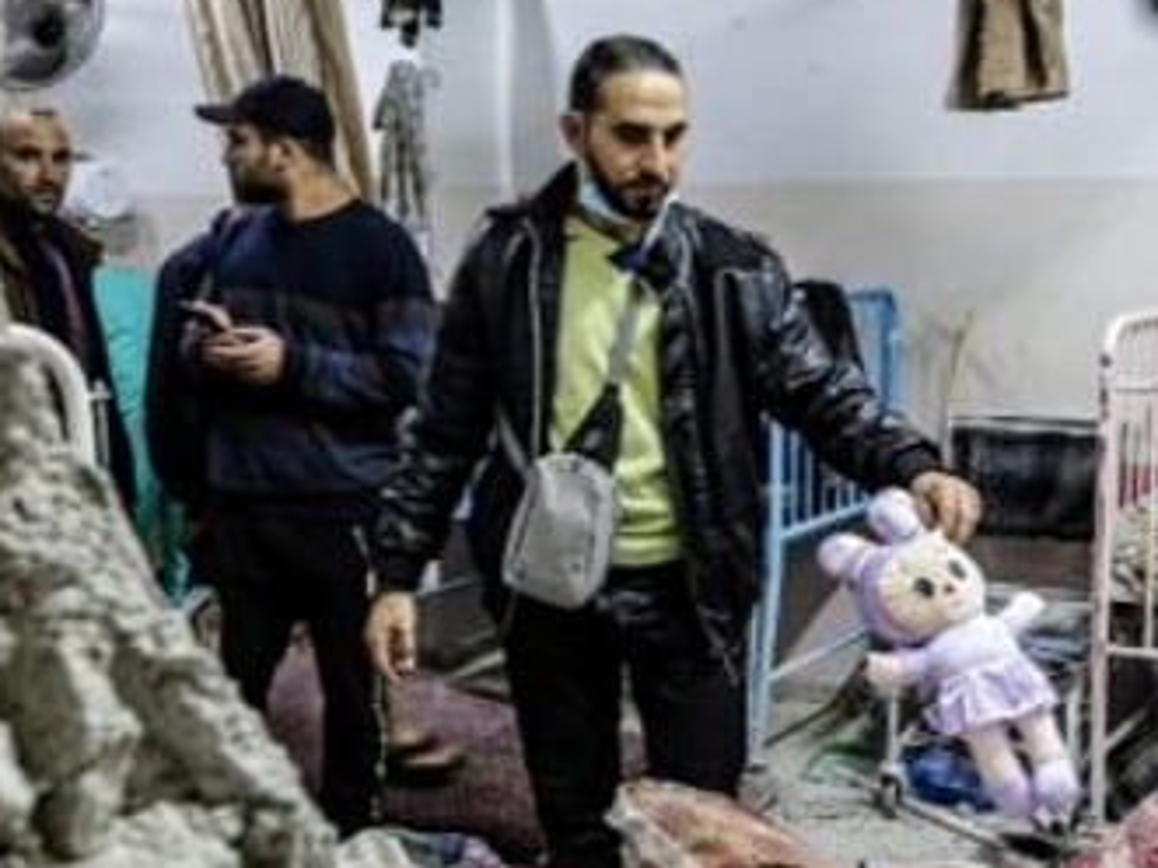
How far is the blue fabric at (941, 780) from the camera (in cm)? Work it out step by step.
Edges: (904, 774), (988, 794)
True span ≈ 18.5 cm
Apparent span = √((988 − 904)² + (794 − 774)²) = 86 px
Focal length ≈ 1520 px
Depth = focal length × true span ÷ apparent span = 1520 × 18.5 ÷ 86 = 327.0 cm
